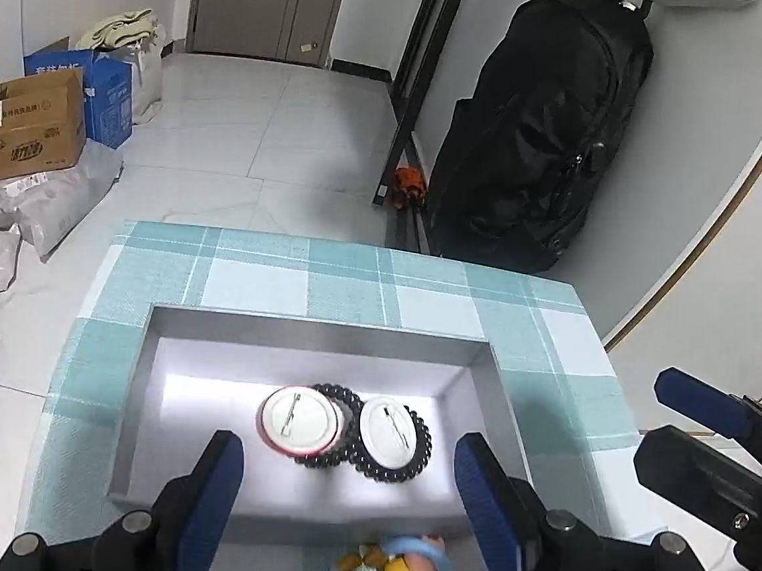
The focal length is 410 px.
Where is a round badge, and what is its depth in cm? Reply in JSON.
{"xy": [300, 422], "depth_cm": 21.6}
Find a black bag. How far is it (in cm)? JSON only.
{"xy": [529, 147], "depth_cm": 40.3}
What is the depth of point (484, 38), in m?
0.802
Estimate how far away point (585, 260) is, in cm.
48.2
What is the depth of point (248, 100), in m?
1.485
